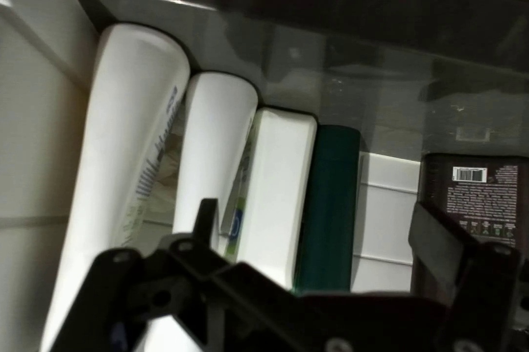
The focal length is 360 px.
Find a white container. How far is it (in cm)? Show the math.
Pixel: (285, 131)
Endpoints: (247, 193), (303, 202)
Size in pixels = √((303 − 247)² + (202 − 193)²) = 57 px
Real size ≈ 4.2 cm
Distance from the camera = focal length × real size ÷ size in pixels = 360 × 4.2 ÷ 57 = 26.5 cm
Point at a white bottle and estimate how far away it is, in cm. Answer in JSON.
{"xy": [142, 65], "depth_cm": 17.7}
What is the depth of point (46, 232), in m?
0.18
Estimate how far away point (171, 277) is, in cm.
11.1
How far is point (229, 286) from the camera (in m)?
0.09
